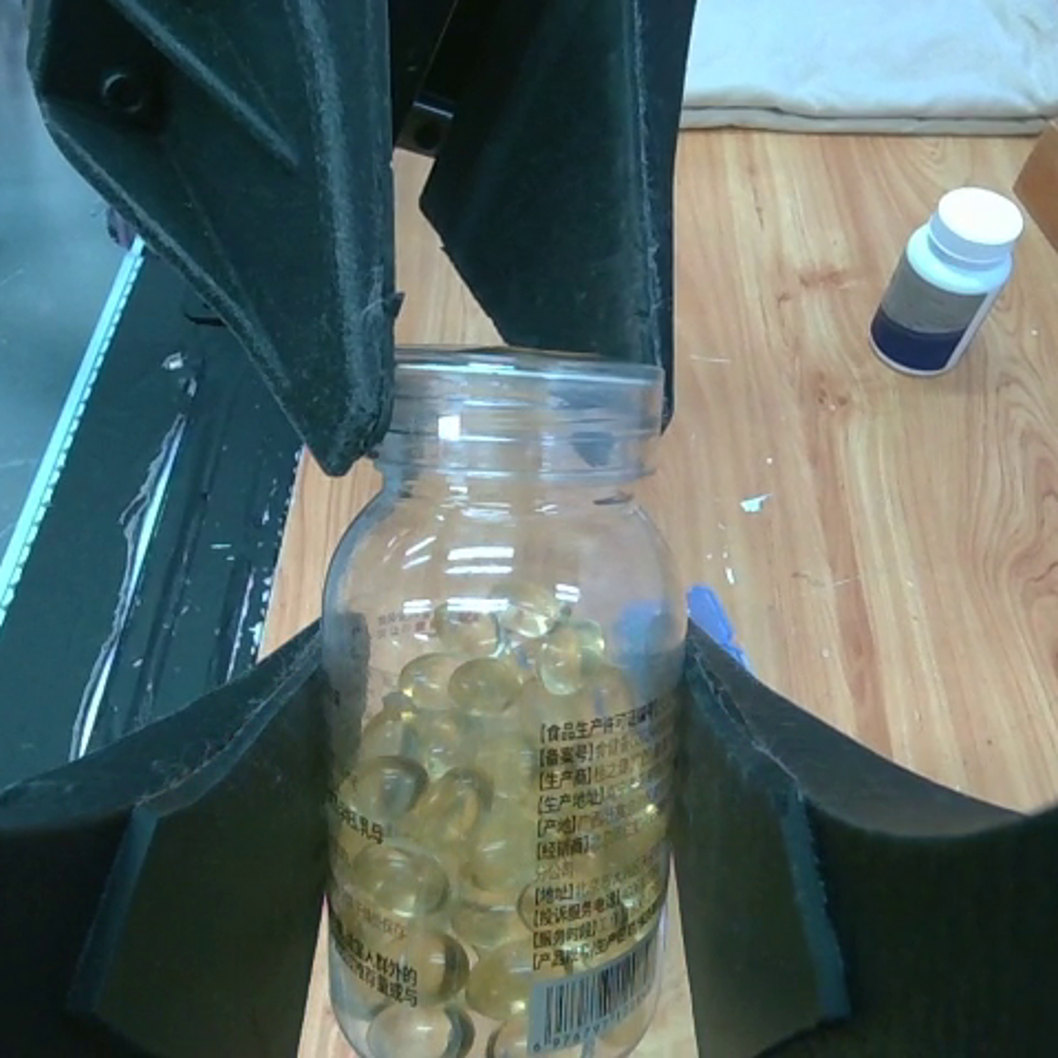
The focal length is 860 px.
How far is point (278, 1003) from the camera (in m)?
0.102
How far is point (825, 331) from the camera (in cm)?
47.5
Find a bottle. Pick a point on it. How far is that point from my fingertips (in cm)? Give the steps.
Where the fingertips would meet: at (507, 636), depth ~ 14.9 cm
Bottle: at (503, 618), depth ~ 9.8 cm
Forward = object depth - fingertip depth = 9.8 - 14.9 = -5.1 cm
Right of the fingertips ~ 0.2 cm
Down from the fingertips ~ -0.9 cm
Distance = sqrt(forward**2 + right**2 + down**2) = sqrt((-5.1)**2 + 0.2**2 + (-0.9)**2) = 5.2 cm
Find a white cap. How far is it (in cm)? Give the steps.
Location: (975, 225)
Opposite edges: (939, 207), (1012, 243)
Size in the image = sqrt((1012 - 939)**2 + (243 - 207)**2) = 81 px
Actual size ~ 3.7 cm
Depth = focal length * actual size / size in the image = 860 * 3.7 / 81 = 39.3 cm
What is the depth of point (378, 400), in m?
0.096
